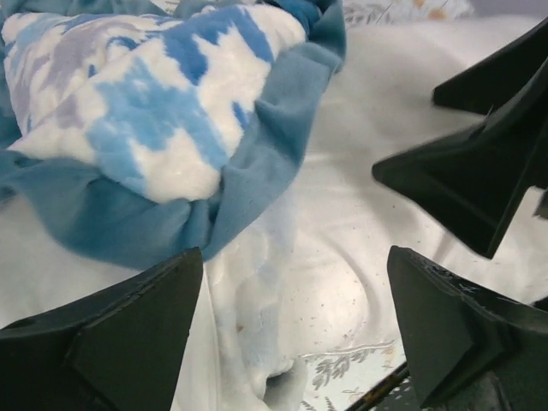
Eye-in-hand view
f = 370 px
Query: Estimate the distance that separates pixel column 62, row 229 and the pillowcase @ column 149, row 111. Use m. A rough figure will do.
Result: Estimated: 0.07 meters.
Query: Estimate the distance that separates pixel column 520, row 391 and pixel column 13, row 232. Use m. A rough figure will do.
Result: Estimated: 0.22 meters.
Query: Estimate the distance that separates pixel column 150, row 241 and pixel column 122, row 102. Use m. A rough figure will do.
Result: Estimated: 0.07 meters.
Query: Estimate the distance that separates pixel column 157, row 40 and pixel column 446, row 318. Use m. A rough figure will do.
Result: Estimated: 0.20 meters.
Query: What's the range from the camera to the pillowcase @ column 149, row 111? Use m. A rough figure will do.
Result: Around 0.18 meters.
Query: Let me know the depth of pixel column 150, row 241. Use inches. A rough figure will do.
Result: It's roughly 7 inches from the lens.
